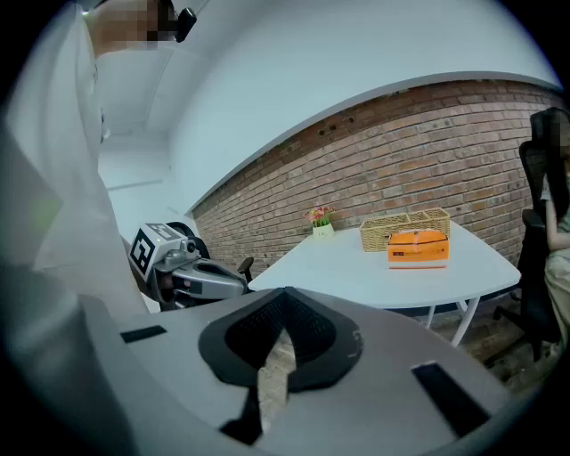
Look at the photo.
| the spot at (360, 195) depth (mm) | 719 |
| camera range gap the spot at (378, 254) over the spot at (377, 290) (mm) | 138 |
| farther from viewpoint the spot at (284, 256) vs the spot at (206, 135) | spot at (206, 135) |
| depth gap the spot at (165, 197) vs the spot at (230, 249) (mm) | 285 |
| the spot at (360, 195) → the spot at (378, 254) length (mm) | 436 |
